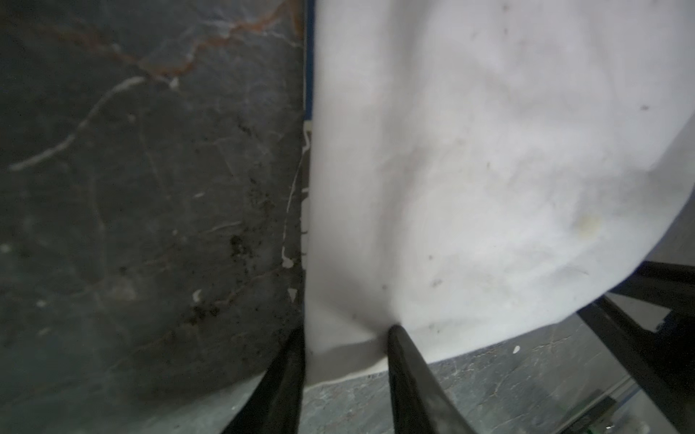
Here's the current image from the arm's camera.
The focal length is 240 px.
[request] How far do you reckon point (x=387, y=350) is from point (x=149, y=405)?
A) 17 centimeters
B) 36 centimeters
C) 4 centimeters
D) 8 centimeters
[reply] D
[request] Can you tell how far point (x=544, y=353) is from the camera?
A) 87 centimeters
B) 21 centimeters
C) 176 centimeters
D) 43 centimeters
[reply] B
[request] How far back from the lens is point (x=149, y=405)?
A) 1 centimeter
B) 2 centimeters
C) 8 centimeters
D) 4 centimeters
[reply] C
